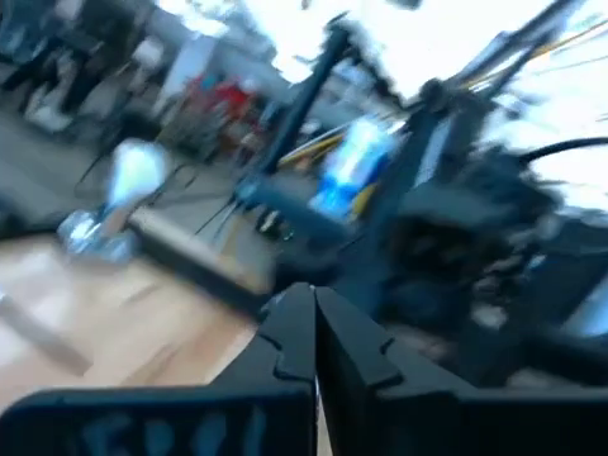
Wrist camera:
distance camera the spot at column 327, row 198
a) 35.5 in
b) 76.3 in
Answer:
a
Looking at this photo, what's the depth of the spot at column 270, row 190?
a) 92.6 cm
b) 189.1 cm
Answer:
a
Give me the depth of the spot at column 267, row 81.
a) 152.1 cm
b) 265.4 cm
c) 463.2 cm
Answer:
c
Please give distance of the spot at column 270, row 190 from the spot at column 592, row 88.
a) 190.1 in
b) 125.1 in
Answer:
b
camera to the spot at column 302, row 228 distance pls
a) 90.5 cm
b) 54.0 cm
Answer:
a
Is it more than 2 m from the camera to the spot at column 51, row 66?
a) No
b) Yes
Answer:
b
